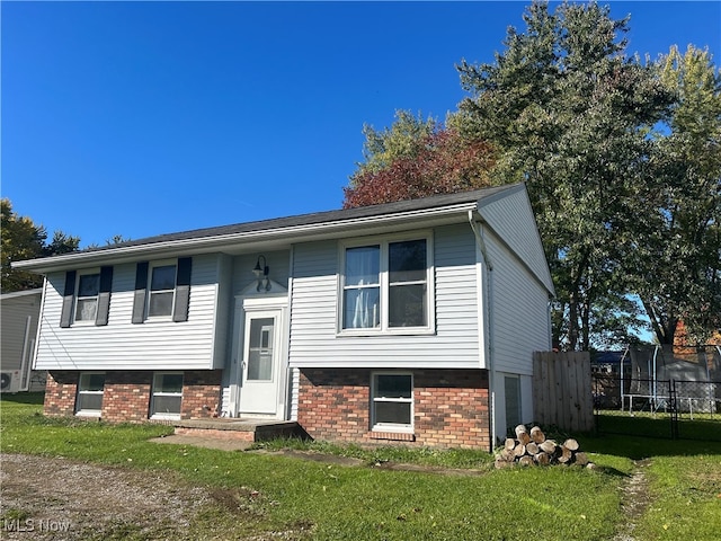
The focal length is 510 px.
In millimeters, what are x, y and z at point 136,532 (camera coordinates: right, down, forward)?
(-1976, 2315, 4535)

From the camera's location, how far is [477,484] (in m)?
6.15

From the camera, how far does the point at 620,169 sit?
61.7 feet

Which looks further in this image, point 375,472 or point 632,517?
point 375,472

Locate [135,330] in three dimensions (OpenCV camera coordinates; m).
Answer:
(-5.27, 1.41, 12.04)

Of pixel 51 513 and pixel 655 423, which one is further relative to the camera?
pixel 655 423

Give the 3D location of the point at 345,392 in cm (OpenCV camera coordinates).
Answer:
(-28, 227, 952)

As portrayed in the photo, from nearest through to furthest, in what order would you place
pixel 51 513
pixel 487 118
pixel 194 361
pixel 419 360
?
1. pixel 51 513
2. pixel 419 360
3. pixel 194 361
4. pixel 487 118

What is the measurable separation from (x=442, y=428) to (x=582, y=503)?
3258 mm

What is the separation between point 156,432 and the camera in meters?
10.3

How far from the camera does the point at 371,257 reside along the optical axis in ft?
31.6

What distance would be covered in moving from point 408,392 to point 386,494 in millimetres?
3477

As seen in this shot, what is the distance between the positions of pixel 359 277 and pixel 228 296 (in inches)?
138

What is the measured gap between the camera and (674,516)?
202 inches

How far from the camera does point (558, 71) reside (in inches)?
915

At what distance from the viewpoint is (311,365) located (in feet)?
31.8

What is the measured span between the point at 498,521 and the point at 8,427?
11199 mm

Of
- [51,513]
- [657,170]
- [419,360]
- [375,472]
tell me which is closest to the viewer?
[51,513]

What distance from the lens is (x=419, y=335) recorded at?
8.78 m

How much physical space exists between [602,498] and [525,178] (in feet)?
56.5

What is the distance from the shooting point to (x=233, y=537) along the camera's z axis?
4.43 m

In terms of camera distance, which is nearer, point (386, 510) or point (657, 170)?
point (386, 510)

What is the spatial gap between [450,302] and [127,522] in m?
5.68
